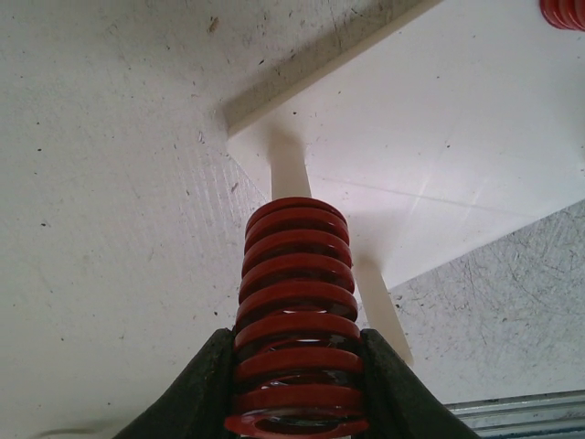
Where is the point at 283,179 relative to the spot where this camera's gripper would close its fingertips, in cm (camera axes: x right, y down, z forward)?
(-0.6, -5.0, 3.9)

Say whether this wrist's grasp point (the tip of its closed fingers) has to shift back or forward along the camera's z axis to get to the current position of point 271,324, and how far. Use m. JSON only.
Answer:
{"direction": "back", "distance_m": 0.017}

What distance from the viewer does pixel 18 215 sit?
6.82 inches

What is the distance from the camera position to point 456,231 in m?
0.18

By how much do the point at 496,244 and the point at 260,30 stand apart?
0.17 meters

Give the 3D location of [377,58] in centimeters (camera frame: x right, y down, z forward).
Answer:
(2.9, -6.0, 12.9)

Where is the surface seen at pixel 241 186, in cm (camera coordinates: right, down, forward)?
(-2.7, -1.8, 17.3)

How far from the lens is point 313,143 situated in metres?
0.15

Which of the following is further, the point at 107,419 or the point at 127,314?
the point at 107,419

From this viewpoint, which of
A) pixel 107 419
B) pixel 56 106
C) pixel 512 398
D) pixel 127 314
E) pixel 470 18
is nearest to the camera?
pixel 470 18

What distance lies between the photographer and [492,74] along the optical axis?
135mm

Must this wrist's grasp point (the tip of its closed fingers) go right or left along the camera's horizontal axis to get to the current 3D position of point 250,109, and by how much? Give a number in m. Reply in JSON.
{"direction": "left", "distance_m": 0.021}

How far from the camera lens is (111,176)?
6.50 inches

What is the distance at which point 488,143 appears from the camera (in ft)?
0.49

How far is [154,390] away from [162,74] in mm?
231

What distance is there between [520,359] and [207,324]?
0.24 m

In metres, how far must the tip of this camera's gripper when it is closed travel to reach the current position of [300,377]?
0.02

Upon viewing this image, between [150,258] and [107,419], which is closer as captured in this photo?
[150,258]

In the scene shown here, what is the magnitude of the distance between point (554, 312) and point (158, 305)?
0.27 meters

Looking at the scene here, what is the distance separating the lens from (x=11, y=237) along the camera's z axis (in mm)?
180

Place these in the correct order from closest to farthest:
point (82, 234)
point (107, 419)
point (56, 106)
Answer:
1. point (56, 106)
2. point (82, 234)
3. point (107, 419)

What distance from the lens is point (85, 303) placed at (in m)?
0.21

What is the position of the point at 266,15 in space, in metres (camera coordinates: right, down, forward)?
(-0.012, -0.078, 0.132)

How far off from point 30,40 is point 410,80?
143mm

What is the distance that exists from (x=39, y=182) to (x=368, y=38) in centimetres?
15.9

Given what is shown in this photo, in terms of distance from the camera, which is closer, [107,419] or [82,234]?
[82,234]

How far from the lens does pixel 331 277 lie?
0.09 meters
